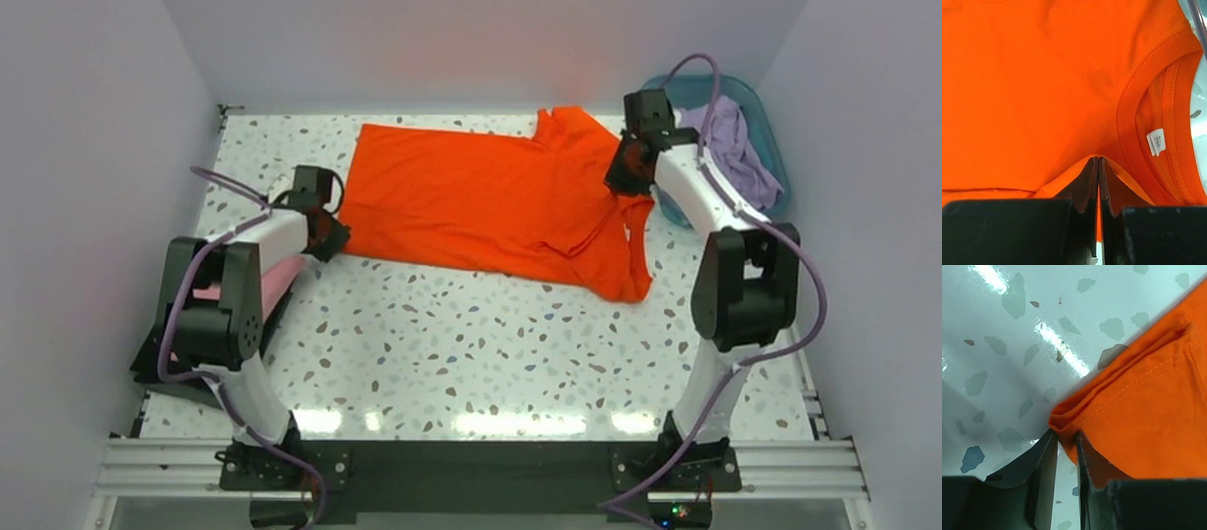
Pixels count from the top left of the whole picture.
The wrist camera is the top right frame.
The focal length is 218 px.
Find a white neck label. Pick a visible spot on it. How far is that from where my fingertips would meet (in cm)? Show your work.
Where the fingertips would meet: at (1098, 162), depth: about 14.9 cm
White neck label: at (1156, 142), depth: about 23.4 cm
Ahead = object depth - fingertip depth = 23.4 - 14.9 = 8.5 cm
Right of the fingertips: about 6.2 cm
Down from the fingertips: about -1.1 cm
Distance = sqrt(ahead^2 + right^2 + down^2) = sqrt(8.5^2 + 6.2^2 + (-1.1)^2) = 10.6 cm
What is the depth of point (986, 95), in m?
0.26
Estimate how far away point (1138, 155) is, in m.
0.24
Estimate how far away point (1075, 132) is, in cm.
25.2
